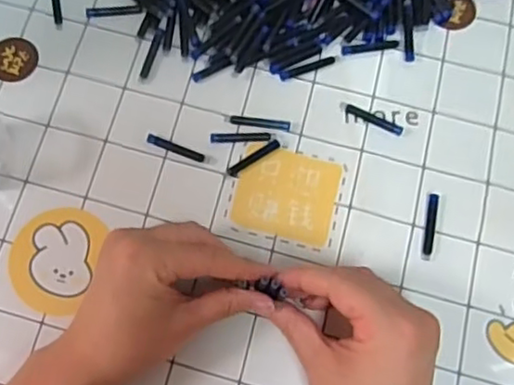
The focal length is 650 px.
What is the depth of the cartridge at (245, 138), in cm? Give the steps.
Edge pixels: (209, 138), (273, 137)
Real span ≈ 5.0 cm
Span in pixels = √((273 - 209)² + (138 - 137)²) = 64 px
Depth = focal length × real span / span in pixels = 650 × 5.0 / 64 = 50.8 cm
